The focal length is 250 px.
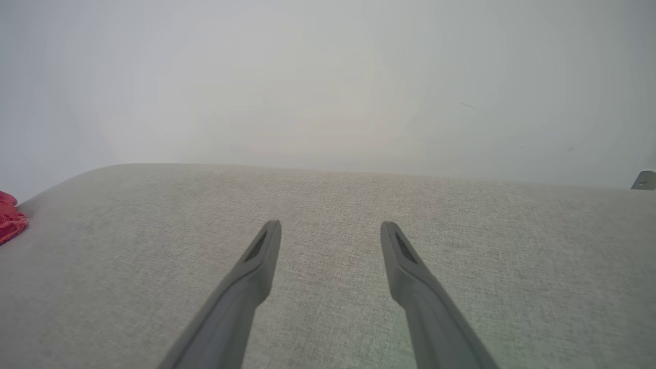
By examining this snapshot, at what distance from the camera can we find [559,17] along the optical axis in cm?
26.7

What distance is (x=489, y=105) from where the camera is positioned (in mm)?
339

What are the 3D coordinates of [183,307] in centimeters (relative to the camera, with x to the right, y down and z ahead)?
(-8.7, 7.6, 15.3)

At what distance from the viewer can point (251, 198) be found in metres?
0.252

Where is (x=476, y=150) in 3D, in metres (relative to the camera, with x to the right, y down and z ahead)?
(0.226, -0.049, 0.376)

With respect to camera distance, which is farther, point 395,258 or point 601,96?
point 601,96

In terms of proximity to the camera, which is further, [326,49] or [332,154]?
[332,154]

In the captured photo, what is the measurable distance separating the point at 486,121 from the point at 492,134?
0.022 metres

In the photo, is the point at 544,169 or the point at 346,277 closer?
the point at 346,277

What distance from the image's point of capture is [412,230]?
18.3 centimetres

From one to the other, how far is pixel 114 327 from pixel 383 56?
1.295ft

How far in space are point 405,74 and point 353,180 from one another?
0.200 meters

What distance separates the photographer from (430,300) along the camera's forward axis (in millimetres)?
64

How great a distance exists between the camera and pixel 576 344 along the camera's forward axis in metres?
0.108

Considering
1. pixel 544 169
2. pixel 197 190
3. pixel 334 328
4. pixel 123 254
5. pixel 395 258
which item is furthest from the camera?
pixel 544 169

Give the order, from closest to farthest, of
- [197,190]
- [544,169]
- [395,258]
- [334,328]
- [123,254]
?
[395,258], [334,328], [123,254], [197,190], [544,169]

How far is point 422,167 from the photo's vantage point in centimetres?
41.7

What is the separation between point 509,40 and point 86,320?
47.6 centimetres

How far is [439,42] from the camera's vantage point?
1.052ft

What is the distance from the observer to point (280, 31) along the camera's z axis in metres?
0.383

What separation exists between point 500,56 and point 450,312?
36.2cm

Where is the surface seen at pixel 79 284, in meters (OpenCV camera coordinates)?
(-0.185, 0.076, 0.181)

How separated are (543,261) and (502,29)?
0.283 meters
